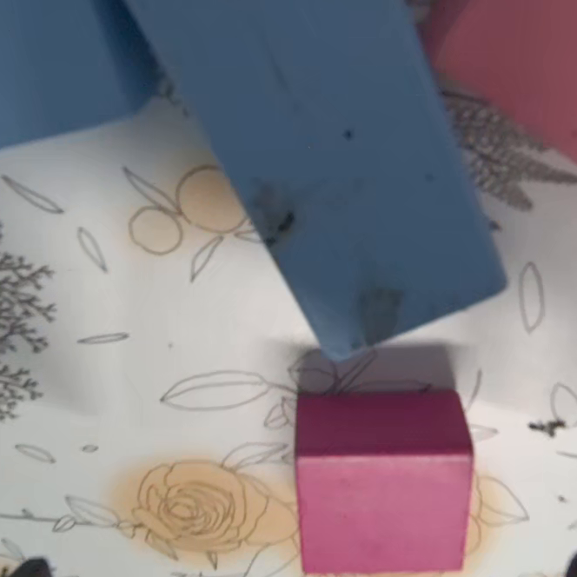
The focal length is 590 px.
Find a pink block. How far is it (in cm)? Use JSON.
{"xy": [382, 451], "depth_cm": 9.7}
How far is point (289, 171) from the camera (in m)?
0.075
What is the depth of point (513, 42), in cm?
6.8
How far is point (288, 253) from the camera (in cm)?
8.1
